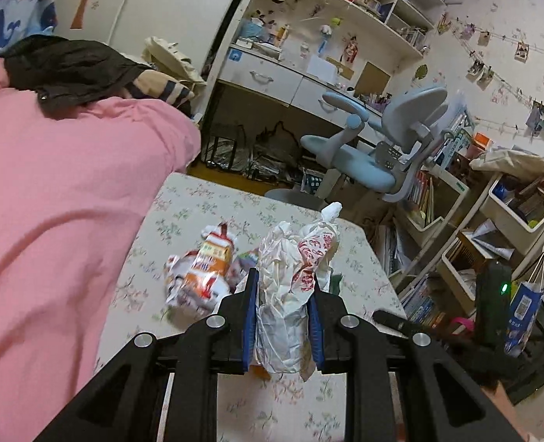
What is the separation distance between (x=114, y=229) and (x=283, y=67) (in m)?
1.162

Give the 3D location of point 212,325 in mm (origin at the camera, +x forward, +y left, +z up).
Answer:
(77, 21, -37)

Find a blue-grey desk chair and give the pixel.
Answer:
(374, 144)

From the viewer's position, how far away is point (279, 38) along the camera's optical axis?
4.312 ft

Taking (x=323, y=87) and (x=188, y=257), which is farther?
(x=323, y=87)

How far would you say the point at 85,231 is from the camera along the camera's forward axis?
0.763 feet

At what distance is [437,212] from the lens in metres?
0.910

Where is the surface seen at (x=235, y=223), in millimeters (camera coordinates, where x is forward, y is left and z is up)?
(448, 68, -5)

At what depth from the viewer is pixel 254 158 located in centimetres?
159.1

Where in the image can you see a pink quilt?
(59, 195)

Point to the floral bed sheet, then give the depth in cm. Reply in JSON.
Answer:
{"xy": [187, 215], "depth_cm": 40.7}

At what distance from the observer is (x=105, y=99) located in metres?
0.475

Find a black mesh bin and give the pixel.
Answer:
(542,351)

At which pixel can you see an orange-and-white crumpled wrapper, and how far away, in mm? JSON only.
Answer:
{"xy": [202, 269], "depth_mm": 274}

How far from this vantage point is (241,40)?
1.010 meters

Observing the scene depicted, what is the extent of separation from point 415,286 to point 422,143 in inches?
23.50

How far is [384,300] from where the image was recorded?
42.5 centimetres

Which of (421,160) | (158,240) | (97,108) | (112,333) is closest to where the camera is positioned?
(112,333)

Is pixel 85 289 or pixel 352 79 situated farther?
pixel 352 79

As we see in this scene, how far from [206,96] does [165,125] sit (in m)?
0.576

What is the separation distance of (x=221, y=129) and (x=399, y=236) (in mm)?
1345

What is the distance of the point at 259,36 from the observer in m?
1.141
